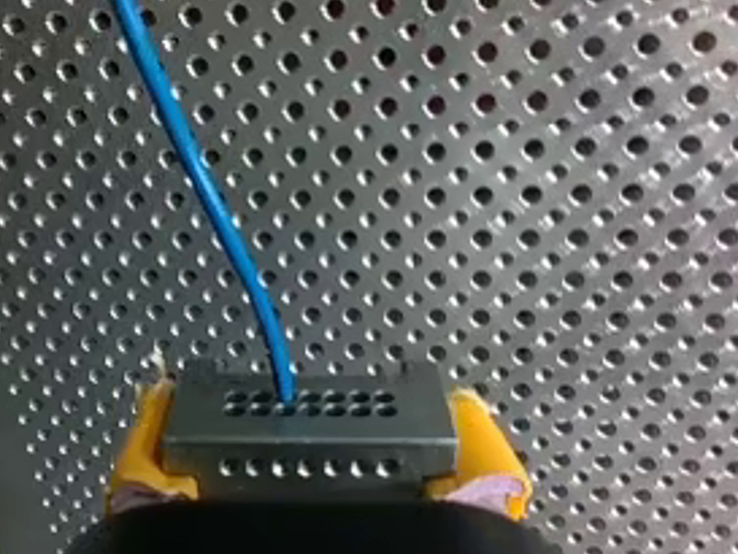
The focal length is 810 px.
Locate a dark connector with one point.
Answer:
(312,420)

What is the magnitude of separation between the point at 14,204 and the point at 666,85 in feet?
0.973

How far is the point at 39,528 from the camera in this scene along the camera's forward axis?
483 mm

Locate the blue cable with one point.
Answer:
[195,182]

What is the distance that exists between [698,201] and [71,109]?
0.899 feet

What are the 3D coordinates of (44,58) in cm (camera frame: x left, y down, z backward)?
(14.3, -9.7, -35.2)

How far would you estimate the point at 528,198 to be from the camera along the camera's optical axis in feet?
1.188

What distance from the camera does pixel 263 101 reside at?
0.351 meters

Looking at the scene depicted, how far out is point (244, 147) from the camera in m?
0.361

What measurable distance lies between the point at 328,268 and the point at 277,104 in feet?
0.265

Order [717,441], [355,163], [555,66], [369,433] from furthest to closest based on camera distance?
[717,441] → [355,163] → [555,66] → [369,433]

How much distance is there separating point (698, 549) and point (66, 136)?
37.8cm

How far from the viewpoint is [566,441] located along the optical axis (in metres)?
0.414

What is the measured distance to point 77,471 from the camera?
459 mm

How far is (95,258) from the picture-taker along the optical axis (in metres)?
0.395

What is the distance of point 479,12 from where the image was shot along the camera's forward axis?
32.8cm

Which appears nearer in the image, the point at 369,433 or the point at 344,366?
the point at 369,433

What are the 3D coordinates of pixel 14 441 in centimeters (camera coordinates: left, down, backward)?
(20.4, 9.5, -45.4)

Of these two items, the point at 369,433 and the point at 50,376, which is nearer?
the point at 369,433
